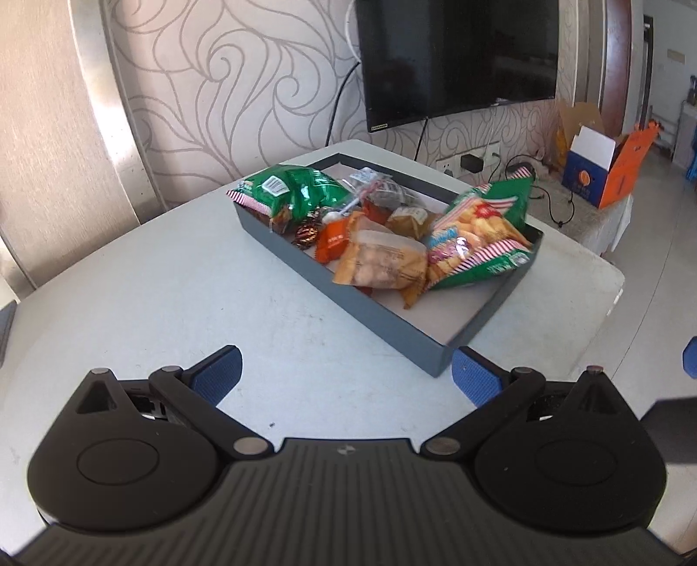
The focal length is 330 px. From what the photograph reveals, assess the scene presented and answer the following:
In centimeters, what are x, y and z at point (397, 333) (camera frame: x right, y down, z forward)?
(3.5, 4.2, 22.8)

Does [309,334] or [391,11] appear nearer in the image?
[309,334]

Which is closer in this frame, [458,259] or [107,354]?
[458,259]

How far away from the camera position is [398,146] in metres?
0.82

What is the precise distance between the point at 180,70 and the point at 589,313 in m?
0.70

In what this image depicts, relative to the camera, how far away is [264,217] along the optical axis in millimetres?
343

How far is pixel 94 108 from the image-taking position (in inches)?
13.97

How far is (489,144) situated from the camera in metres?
1.01

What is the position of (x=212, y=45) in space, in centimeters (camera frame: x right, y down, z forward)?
(-25.0, -42.5, 45.4)

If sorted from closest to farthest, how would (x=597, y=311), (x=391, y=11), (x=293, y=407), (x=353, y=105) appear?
(x=293, y=407), (x=597, y=311), (x=391, y=11), (x=353, y=105)

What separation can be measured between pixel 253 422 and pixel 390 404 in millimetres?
99

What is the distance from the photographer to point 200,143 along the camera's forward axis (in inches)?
21.84

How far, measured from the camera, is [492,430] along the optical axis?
63 millimetres

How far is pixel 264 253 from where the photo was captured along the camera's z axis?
1.173 feet

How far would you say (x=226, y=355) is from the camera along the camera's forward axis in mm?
123

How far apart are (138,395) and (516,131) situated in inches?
53.34

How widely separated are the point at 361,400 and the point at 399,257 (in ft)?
0.36

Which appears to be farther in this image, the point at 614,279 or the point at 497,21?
the point at 497,21

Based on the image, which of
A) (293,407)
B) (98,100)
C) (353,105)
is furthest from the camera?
(353,105)

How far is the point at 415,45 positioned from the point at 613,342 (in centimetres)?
137.9

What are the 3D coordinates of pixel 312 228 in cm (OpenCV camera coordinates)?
(-3.7, -5.0, 34.5)

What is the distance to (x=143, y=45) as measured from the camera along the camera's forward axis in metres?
0.38

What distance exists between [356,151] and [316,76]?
0.22 m
